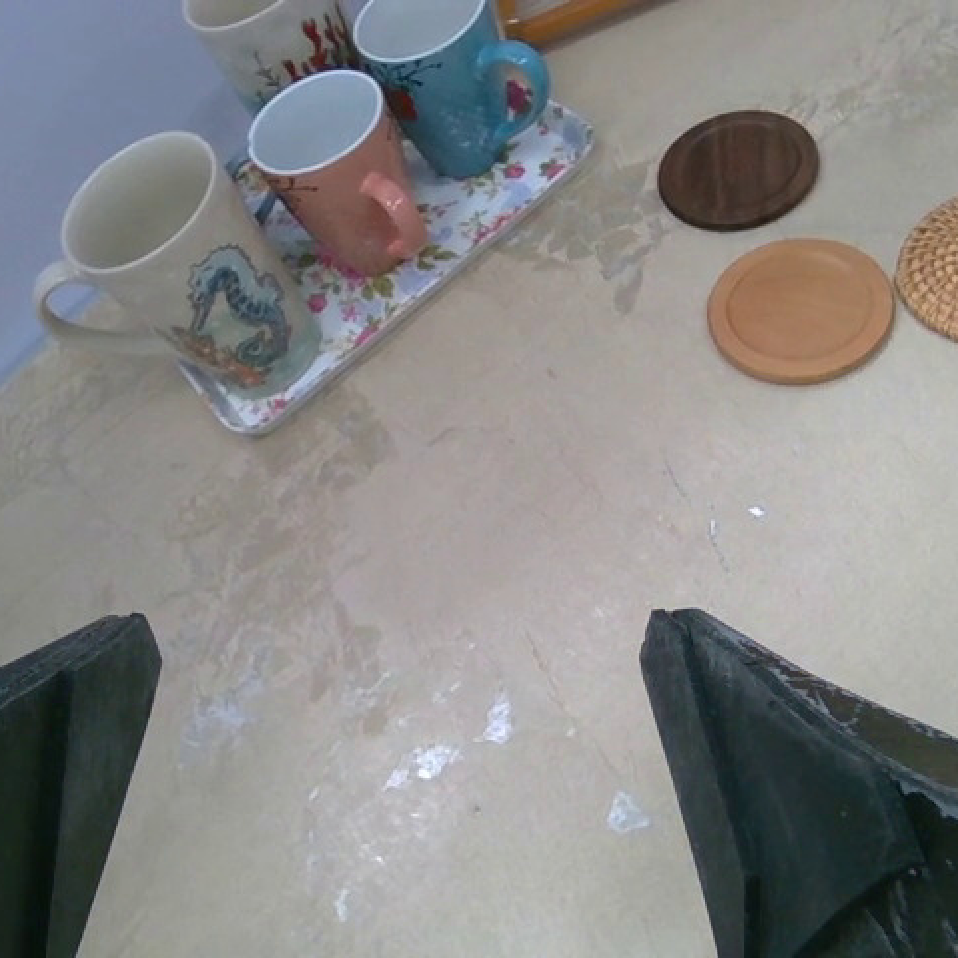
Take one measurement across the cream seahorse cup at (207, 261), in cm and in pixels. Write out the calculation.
Real size ≈ 12.7 cm
Opposite edges: (65, 217), (297, 289)
Size in the image = √((297 - 65)² + (289 - 217)²) = 243 px
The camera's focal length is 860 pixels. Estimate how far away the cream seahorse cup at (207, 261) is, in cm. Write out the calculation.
Distance = focal length · real size / size in the image = 860 · 12.7 / 243 = 44.9 cm
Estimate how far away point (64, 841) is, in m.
0.114
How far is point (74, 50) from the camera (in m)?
0.565
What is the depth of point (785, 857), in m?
0.095
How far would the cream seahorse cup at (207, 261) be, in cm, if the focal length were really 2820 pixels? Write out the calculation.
Distance = focal length · real size / size in the image = 2820 · 12.7 / 243 = 147.4 cm
